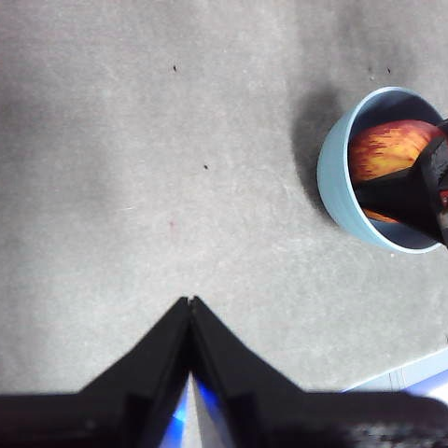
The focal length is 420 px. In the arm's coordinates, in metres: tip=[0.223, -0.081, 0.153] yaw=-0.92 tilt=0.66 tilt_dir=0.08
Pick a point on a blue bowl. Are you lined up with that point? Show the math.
Blue bowl: pixel (385, 105)
Where the gripper would land if lowered straight down: (96, 316)
Gap right in the image ≈ 0.201 m
Gap up in the image ≈ 0.152 m
Image right, in the arm's axes = (cos(yaw), sin(yaw)) = (cos(-0.92), sin(-0.92)) = (0.606, -0.796)
Image up, in the arm's axes = (-sin(yaw), cos(yaw)) = (0.796, 0.606)
Move = gap right × image right + gap up × image up = 0.201 × (0.606, -0.796) + 0.152 × (0.796, 0.606) = (0.243, -0.068) m
Goal = tip + move = (0.223, -0.081) + (0.243, -0.068) = (0.466, -0.149) m
Distance to move = √(0.243² + (-0.068)²) = 0.252 m
Lined up (within 0.02 m)? 0.252 ≥ 0.02, so no
